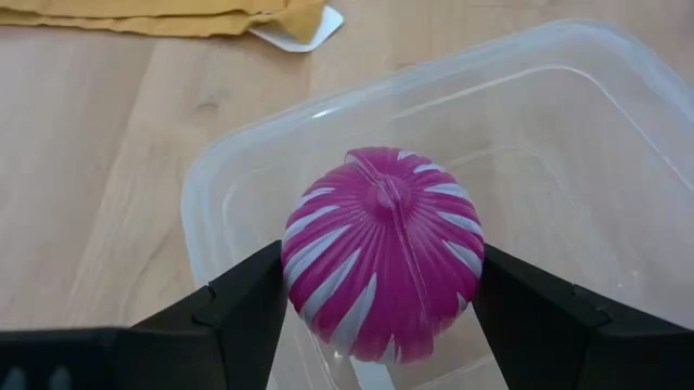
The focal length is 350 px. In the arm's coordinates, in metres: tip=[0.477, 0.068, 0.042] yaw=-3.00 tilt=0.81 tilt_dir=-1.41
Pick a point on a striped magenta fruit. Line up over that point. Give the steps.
Striped magenta fruit: pixel (384, 247)
Spot straight below the gripper: (382, 259)
Gap right in the picture ≈ -0.001 m
Gap up in the picture ≈ -0.006 m (as if seen from straight overhead; perspective puts the point's pixel above the landing spot)
Picture right, in the arm's axes = (cos(yaw), sin(yaw)) = (cos(-3.00), sin(-3.00)) = (-0.990, -0.141)
Picture up, in the arm's axes = (-sin(yaw), cos(yaw)) = (0.141, -0.990)
Move = gap right * picture right + gap up * picture up = -0.001 * (-0.990, -0.141) + (-0.006) * (0.141, -0.990) = (0.000, 0.006) m
Goal = tip + move = (0.477, 0.068) + (0.000, 0.006) = (0.477, 0.074) m
Distance to move = sqrt(0.000^2 + 0.006^2) = 0.006 m
Lined up before moving (within 0.02 m)? 0.006 < 0.02, so yes
